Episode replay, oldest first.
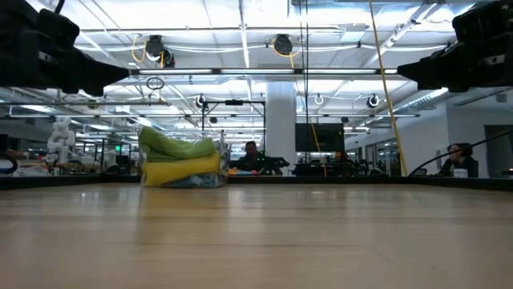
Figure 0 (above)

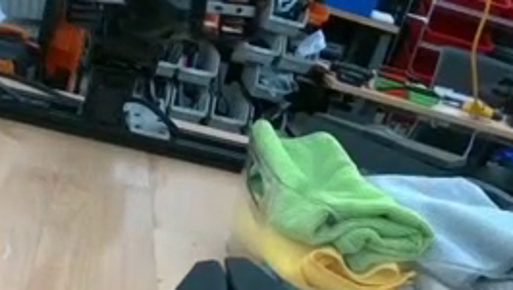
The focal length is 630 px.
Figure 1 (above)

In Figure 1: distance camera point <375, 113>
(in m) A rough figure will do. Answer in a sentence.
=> Point <375, 113> is at a depth of 2.6 m.
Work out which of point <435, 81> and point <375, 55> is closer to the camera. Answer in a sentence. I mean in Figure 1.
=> Checking point <435, 81> against point <375, 55>, the one with less depth is point <435, 81>.
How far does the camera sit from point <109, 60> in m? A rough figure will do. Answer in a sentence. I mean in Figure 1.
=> In camera coordinates, point <109, 60> has a depth of 0.7 m.
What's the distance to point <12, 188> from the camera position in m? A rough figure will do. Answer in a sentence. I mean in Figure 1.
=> In camera coordinates, point <12, 188> has a depth of 0.5 m.
